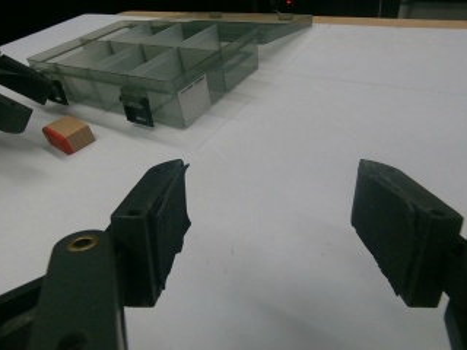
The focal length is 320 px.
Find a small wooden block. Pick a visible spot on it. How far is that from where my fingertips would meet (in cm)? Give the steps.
Where the fingertips would meet: at (269, 193), depth: about 11.2 cm
Small wooden block: at (70, 136), depth: about 23.8 cm
Forward = object depth - fingertip depth = 23.8 - 11.2 = 12.6 cm
Right of the fingertips: about -14.0 cm
Down from the fingertips: about -3.5 cm
Distance = sqrt(forward^2 + right^2 + down^2) = sqrt(12.6^2 + (-14.0)^2 + (-3.5)^2) = 19.2 cm
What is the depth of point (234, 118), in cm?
25.5
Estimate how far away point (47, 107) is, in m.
0.31
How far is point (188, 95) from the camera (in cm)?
24.1
